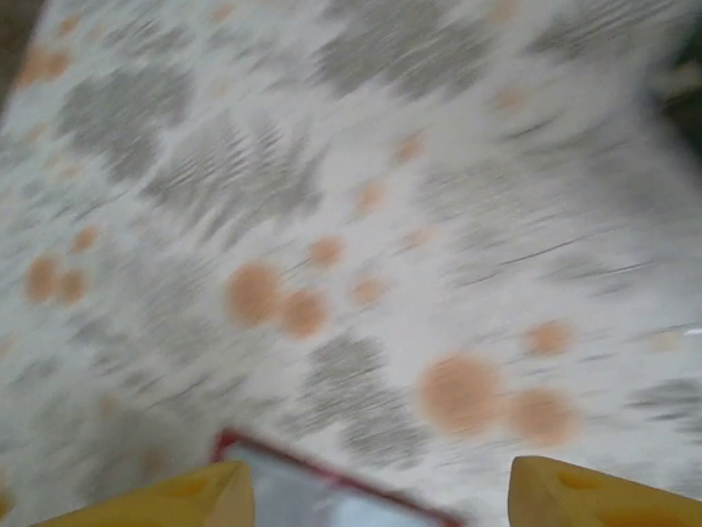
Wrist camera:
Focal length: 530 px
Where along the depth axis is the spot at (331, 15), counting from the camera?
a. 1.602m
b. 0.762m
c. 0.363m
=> c
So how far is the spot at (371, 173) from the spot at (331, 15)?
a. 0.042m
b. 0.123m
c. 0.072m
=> b
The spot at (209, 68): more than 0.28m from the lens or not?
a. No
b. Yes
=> b
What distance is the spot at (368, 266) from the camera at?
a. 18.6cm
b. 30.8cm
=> b
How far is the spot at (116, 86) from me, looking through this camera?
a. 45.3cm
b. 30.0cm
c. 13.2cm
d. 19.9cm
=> a
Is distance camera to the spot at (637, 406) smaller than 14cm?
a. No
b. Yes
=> a
